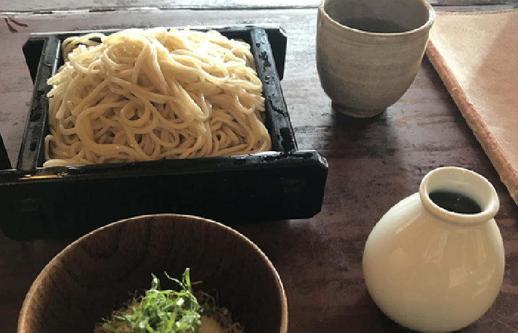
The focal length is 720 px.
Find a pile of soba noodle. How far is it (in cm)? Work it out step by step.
Location: (155, 98)
Opposite edges: (49, 104), (260, 93)
Size in pixels = √((260 - 49)² + (104 - 93)²) = 211 px
Physical size ≈ 16.0 cm
Depth = focal length × physical size / size in pixels = 720 × 16.0 / 211 = 54.6 cm
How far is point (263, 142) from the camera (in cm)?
54.8
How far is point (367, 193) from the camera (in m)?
0.567
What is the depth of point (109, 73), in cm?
53.8
